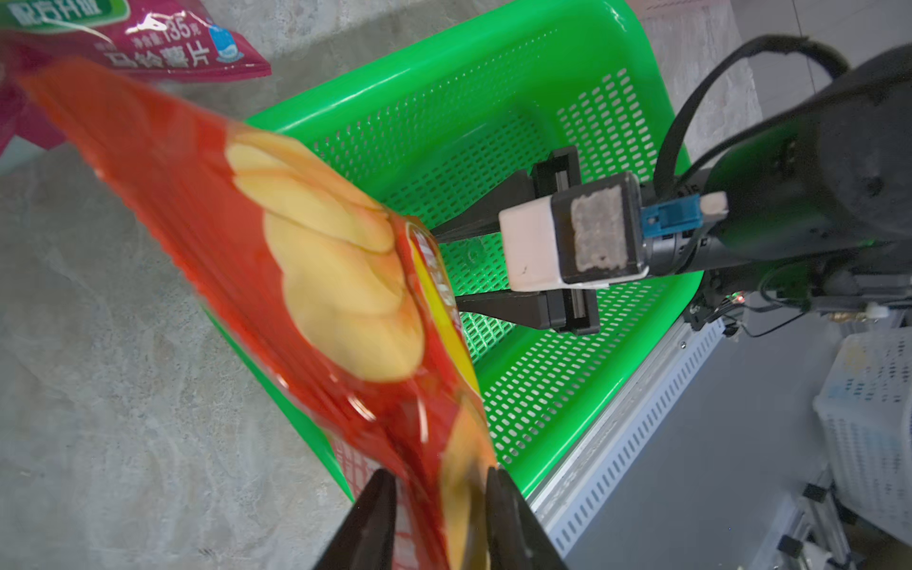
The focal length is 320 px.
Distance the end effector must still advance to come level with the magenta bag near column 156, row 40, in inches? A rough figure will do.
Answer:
To be level with the magenta bag near column 156, row 40, the gripper must still advance 5 in.
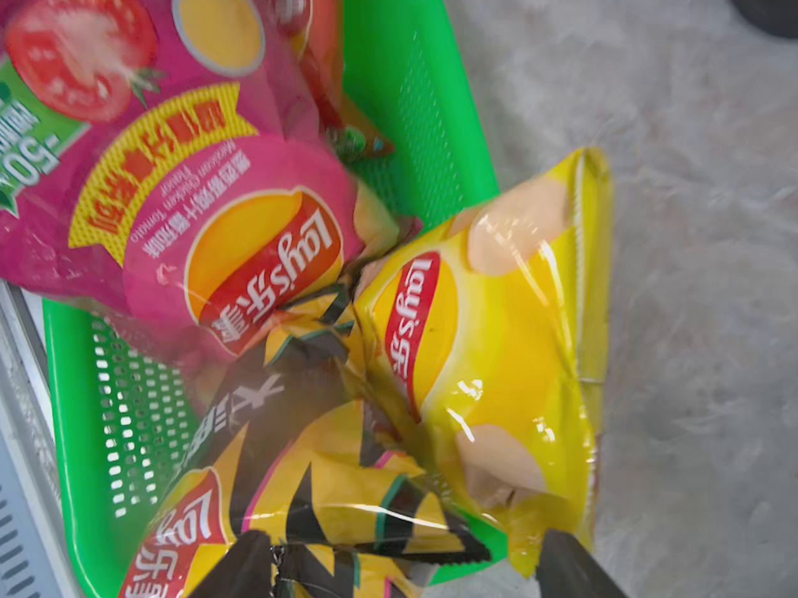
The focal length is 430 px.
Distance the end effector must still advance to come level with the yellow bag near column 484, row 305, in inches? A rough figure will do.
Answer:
To be level with the yellow bag near column 484, row 305, the gripper must still advance 3 in.
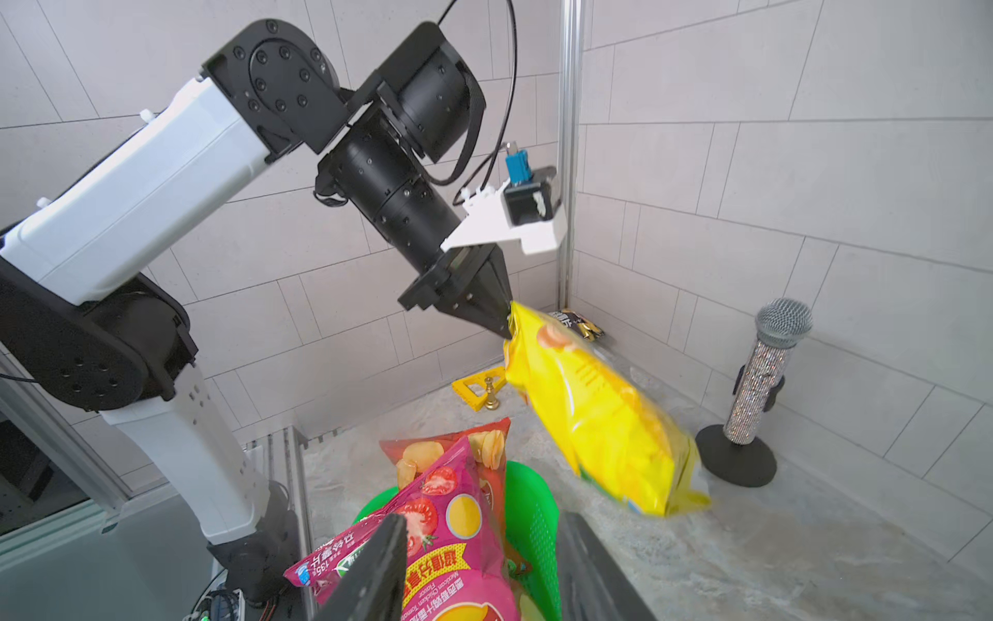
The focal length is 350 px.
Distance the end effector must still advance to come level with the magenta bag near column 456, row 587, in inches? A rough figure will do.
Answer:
To be level with the magenta bag near column 456, row 587, the gripper must still advance 5 in.
